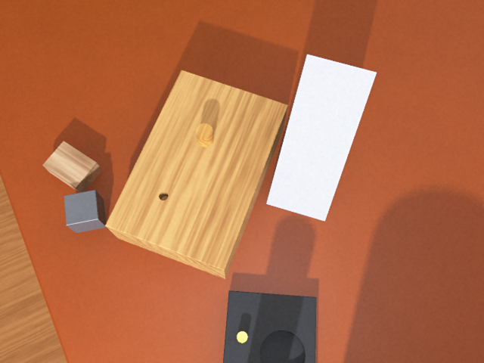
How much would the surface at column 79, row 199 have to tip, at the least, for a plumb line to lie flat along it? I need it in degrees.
90
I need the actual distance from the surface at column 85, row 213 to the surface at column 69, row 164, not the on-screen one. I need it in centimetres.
4.2
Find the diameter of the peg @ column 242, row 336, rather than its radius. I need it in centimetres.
0.7
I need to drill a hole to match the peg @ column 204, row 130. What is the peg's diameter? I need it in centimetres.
1.1
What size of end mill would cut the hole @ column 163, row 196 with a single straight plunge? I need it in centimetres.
0.6
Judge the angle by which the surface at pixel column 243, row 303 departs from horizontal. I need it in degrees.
0
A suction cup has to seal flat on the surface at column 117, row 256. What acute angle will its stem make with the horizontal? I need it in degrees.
90
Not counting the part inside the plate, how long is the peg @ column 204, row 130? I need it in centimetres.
1.3
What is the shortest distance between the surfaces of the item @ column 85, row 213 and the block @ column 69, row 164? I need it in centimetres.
0.7
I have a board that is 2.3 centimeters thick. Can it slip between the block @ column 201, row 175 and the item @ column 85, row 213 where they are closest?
Nope
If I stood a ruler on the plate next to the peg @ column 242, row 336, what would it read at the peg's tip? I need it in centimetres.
0.8
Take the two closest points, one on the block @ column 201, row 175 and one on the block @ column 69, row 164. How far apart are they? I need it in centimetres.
3.3
